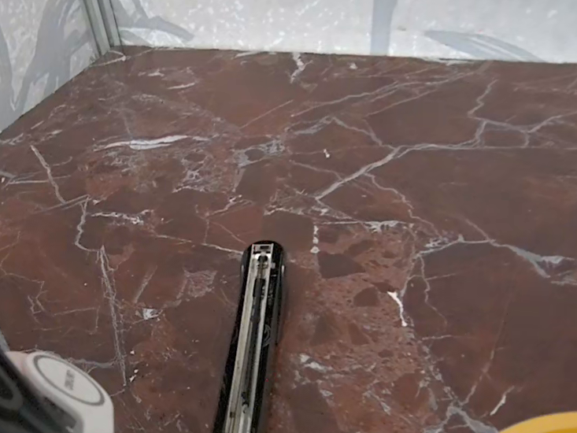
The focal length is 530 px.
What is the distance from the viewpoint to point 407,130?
19.25 inches

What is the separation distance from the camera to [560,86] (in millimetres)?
507

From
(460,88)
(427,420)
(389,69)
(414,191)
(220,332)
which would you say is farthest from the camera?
(389,69)

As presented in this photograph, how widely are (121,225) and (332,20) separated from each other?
0.336 m

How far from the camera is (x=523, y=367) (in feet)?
1.017

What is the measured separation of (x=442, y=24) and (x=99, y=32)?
449 mm

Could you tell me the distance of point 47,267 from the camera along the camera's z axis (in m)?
0.400

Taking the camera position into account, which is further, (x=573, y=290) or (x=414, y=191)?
(x=414, y=191)

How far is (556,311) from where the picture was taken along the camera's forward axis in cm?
33.7

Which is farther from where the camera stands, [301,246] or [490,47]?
[490,47]

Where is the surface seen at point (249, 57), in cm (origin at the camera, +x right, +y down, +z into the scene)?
(-5.2, -16.4, 64.3)

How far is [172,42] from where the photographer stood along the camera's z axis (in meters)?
0.759

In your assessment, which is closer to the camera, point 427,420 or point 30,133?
point 427,420

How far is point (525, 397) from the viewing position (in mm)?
297

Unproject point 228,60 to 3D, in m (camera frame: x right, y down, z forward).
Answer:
(-0.075, -0.164, 0.648)

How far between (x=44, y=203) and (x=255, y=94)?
0.236m

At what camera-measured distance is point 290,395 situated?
0.299m

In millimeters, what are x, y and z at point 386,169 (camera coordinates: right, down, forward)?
(65, -29, 452)

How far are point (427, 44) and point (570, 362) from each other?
376mm

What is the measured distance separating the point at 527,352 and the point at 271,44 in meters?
0.476

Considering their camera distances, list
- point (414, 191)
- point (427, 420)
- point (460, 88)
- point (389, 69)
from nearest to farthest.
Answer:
point (427, 420) < point (414, 191) < point (460, 88) < point (389, 69)

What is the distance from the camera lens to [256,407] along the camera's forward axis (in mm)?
264

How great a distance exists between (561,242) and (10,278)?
1.230ft
